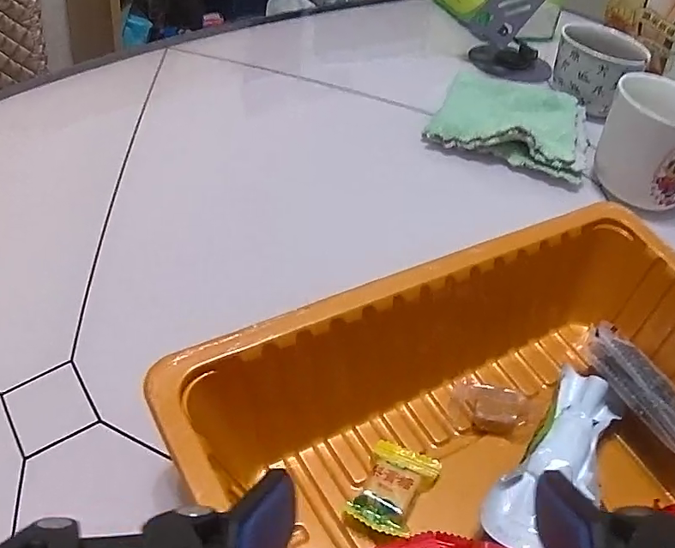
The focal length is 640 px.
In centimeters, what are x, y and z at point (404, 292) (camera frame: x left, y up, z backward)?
(-3.0, -0.8, -28.4)

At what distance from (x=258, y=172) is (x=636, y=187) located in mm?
278

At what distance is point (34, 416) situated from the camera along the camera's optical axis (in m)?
0.301

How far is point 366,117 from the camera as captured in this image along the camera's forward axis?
52.2 centimetres

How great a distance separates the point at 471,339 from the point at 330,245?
121 millimetres

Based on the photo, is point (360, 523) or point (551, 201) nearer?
point (360, 523)

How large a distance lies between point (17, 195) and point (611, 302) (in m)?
0.409

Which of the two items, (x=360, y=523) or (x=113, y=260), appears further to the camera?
(x=113, y=260)

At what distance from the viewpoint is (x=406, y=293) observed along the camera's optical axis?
0.285 m

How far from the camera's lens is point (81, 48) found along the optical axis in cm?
120.4

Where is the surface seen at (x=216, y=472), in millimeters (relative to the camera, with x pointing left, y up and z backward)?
(45, -71, -222)

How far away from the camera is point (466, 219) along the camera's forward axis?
17.03 inches

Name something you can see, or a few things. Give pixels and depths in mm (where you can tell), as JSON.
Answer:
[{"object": "yellow-green candy", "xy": [392, 492], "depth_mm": 267}, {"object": "clear-wrapped dark bar", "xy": [649, 398]}, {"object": "orange tray", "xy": [298, 342], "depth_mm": 266}, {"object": "white worktop", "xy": [6, 196], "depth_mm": 427}, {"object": "brown sweet", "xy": [491, 406], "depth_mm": 303}, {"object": "silver pouch", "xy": [555, 462]}]

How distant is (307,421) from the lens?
0.290 metres

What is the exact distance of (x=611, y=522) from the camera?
9.5cm

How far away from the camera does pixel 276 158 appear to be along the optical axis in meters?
0.472

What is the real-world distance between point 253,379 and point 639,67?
45.0 centimetres

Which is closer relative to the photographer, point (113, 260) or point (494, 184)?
point (113, 260)
